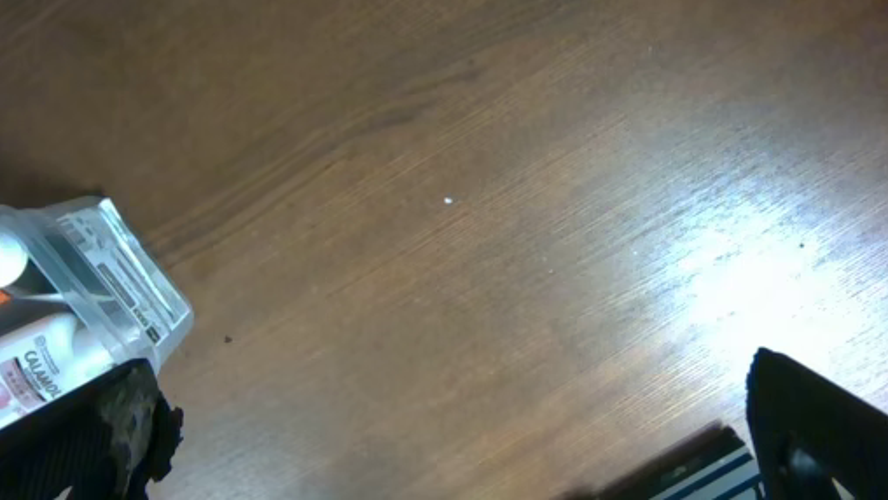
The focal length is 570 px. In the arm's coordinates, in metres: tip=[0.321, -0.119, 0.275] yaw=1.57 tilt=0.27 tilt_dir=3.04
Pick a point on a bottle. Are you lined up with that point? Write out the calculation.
Bottle: pixel (30, 366)
Where the gripper would land: (422, 167)
Error right in the image: about -0.250 m
Error up in the image: about -0.125 m
Image right, in the arm's axes = (cos(yaw), sin(yaw)) = (cos(1.57), sin(1.57)) = (0.001, 1.000)
Image up, in the arm's axes = (-sin(yaw), cos(yaw)) = (-1.000, 0.001)
Move = error right * image right + error up * image up = -0.250 * (0.001, 1.000) + (-0.125) * (-1.000, 0.001) = (0.125, -0.250) m
Goal = tip + move = (0.321, -0.119) + (0.125, -0.250) = (0.446, -0.369) m
Length of the move = sqrt(0.125^2 + (-0.250)^2) = 0.280 m
Lined up (within 0.02 m)? 0.280 >= 0.02, so no
